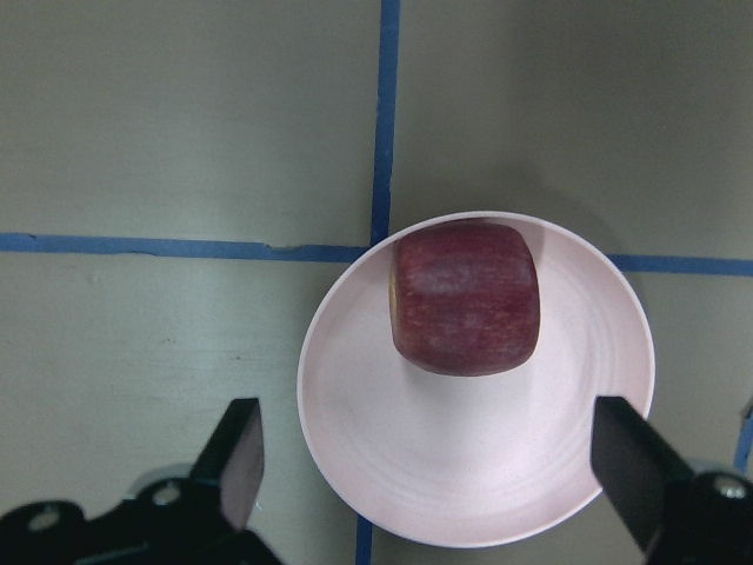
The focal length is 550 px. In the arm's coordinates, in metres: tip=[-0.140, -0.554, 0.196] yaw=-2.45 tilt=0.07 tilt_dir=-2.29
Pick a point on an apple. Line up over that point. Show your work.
Apple: at (465, 299)
Where the gripper would land: (403, 331)
Gap right in the picture ≈ 0.026 m
Gap up in the picture ≈ 0.016 m
Picture right, in the arm's axes = (cos(yaw), sin(yaw)) = (cos(-2.45), sin(-2.45)) = (-0.770, -0.638)
Picture up, in the arm's axes = (-sin(yaw), cos(yaw)) = (0.638, -0.770)
Move = gap right * picture right + gap up * picture up = 0.026 * (-0.770, -0.638) + 0.016 * (0.638, -0.770) = (-0.010, -0.029) m
New position = tip + move = (-0.140, -0.554) + (-0.010, -0.029) = (-0.150, -0.583) m
Length of the move = sqrt((-0.010)^2 + (-0.029)^2) = 0.031 m
Lined up before moving (within 0.02 m)? 0.031 >= 0.02, so no
